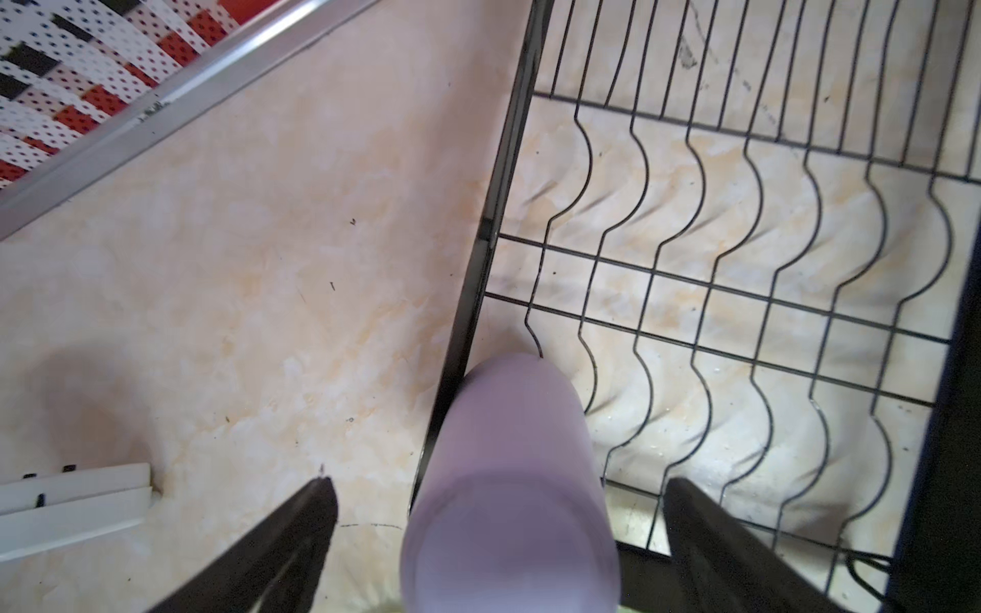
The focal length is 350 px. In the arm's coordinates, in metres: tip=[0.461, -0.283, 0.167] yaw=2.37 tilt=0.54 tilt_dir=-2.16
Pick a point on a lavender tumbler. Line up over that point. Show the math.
Lavender tumbler: at (510, 478)
Going straight down, the gripper lands at: (494, 502)
Offset right in the image ≈ 0.004 m
Offset up in the image ≈ 0.007 m
Image right, in the arm's axes = (cos(yaw), sin(yaw)) = (cos(2.37), sin(2.37)) = (-0.717, 0.697)
Image up, in the arm's axes = (-sin(yaw), cos(yaw)) = (-0.697, -0.717)
Move = offset right * image right + offset up * image up = 0.004 * (-0.717, 0.697) + 0.007 * (-0.697, -0.717) = (-0.008, -0.002) m
Target = tip + move = (0.461, -0.283) + (-0.008, -0.002) = (0.453, -0.285) m
Length of the move = sqrt((-0.008)^2 + (-0.002)^2) = 0.008 m
Lined up to begin with (within 0.02 m)? 0.008 < 0.02, so yes
